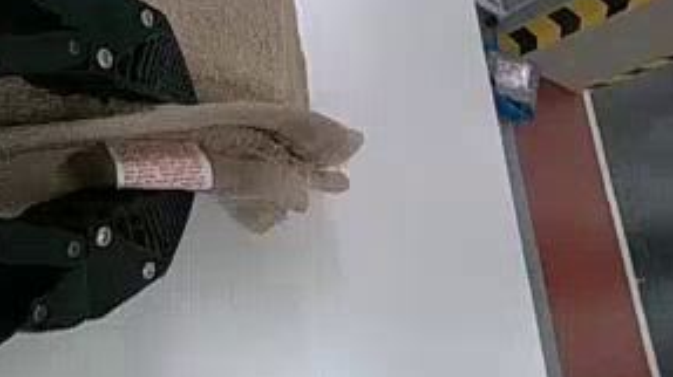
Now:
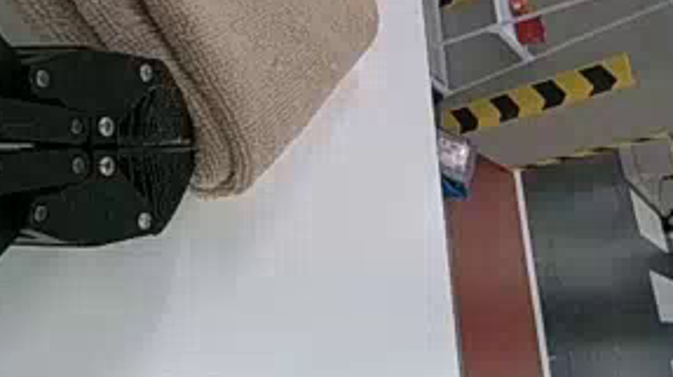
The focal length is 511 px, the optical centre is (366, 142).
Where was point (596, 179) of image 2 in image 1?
out of view
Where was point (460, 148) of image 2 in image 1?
[521, 68]
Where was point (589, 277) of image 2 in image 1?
out of view
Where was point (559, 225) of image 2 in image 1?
[638, 148]
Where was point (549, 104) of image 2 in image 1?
[613, 10]
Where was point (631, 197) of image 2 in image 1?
out of view
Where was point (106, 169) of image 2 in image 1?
moved
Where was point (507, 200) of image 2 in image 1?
[578, 124]
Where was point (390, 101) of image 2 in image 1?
out of view
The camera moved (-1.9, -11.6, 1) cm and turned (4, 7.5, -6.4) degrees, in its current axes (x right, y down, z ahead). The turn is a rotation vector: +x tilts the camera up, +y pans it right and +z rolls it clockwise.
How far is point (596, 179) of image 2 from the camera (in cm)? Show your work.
Same point in image 1: out of view, so can't triangulate
Depth by eye ~ 474.8 cm
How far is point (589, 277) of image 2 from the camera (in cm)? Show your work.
Same point in image 1: out of view, so can't triangulate
Depth by eye ~ 372.7 cm
